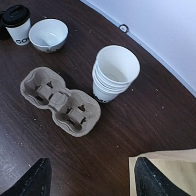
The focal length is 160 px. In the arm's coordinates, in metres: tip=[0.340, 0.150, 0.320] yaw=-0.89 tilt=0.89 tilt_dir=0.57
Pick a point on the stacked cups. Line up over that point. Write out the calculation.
Stacked cups: pixel (116, 72)
Going straight down, the gripper lands at: (76, 159)
Error right in the image ≈ 0.081 m
Error up in the image ≈ 0.188 m
Image right, in the arm's axes = (cos(yaw), sin(yaw)) = (cos(-0.89), sin(-0.89)) = (0.629, -0.777)
Image up, in the arm's axes = (-sin(yaw), cos(yaw)) = (0.777, 0.629)
Move = error right × image right + error up × image up = 0.081 × (0.629, -0.777) + 0.188 × (0.777, 0.629) = (0.197, 0.055) m
Target = tip + move = (0.340, 0.150) + (0.197, 0.055) = (0.537, 0.205) m
Length of the move = √(0.197² + 0.055²) = 0.205 m
Lined up before moving (within 0.02 m)? 0.205 ≥ 0.02, so no
